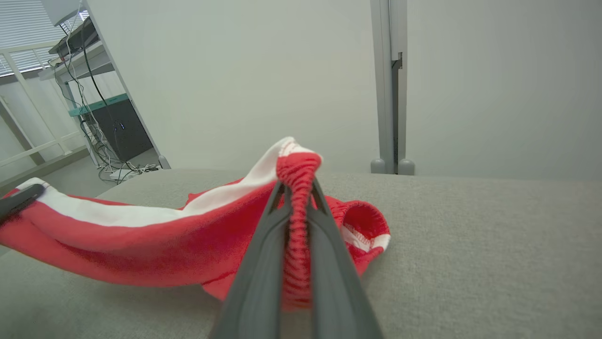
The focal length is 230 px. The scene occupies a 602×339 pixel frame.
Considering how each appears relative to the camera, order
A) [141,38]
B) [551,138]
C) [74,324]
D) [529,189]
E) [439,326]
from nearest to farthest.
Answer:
[439,326] → [74,324] → [529,189] → [551,138] → [141,38]

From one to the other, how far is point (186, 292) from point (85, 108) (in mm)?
1939

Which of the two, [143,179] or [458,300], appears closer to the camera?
[458,300]

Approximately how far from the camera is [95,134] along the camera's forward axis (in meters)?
1.664

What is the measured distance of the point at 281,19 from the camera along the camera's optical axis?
0.564 meters

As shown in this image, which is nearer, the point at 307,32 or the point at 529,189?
the point at 529,189

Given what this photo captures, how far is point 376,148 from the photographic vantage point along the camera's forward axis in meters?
0.619

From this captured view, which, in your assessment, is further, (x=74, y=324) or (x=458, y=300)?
(x=74, y=324)

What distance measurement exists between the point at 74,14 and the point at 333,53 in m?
1.153

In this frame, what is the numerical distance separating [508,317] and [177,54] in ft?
3.041

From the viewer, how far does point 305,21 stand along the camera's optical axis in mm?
545

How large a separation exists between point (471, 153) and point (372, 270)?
1.588 ft

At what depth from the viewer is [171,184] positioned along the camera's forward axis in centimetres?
48.0

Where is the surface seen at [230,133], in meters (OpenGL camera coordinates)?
(-0.244, 0.119, -0.814)

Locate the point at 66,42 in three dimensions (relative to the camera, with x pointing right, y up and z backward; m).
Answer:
(-1.114, 0.590, -1.037)

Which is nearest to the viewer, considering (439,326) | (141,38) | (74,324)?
(439,326)

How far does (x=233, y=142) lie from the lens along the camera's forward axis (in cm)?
83.4

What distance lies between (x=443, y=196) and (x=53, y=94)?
3.021m

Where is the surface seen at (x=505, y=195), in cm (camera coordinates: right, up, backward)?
(23.9, -3.4, -26.1)

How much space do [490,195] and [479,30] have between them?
1.159ft

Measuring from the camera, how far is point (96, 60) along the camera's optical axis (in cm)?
104.8

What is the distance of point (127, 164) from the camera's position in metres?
1.720

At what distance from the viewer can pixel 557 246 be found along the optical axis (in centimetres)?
18.6
